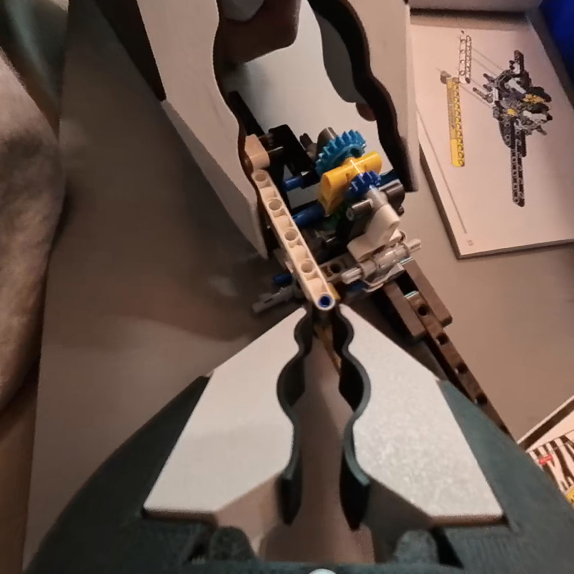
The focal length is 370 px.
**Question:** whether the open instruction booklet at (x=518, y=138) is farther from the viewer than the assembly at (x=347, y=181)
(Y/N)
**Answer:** Y

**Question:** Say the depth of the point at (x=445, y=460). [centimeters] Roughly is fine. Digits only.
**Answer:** 7

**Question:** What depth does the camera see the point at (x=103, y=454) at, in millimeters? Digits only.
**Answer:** 146

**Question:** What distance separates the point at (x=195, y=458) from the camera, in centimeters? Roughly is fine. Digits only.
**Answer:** 7

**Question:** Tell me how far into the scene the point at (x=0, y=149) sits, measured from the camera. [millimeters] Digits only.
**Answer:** 165

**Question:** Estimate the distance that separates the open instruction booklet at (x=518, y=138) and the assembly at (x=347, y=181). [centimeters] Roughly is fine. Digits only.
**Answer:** 17

